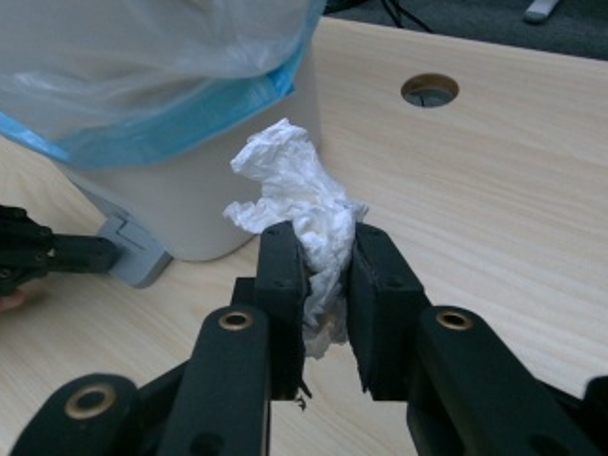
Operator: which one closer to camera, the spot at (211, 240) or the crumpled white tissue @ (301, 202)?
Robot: crumpled white tissue @ (301, 202)
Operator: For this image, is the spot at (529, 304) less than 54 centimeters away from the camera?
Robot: Yes
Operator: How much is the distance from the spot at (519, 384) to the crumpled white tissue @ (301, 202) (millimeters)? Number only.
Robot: 76
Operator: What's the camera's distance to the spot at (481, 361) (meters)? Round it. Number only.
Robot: 0.06
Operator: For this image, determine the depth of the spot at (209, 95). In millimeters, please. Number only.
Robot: 194
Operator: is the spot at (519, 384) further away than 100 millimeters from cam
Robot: No
